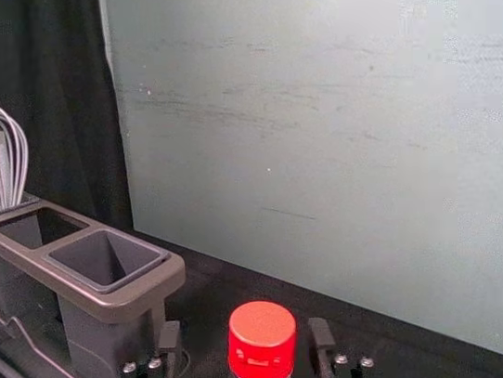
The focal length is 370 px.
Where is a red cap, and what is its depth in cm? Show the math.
Position in the image: (262, 332)
Edge pixels: (228, 343), (294, 343)
Apparent span = 294 - 228 = 66 px
Physical span ≈ 2.8 cm
Depth = focal length * physical span / apparent span = 370 * 2.8 / 66 = 15.7 cm
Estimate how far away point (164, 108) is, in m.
0.863
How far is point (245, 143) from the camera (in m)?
0.781
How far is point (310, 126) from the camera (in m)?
0.695
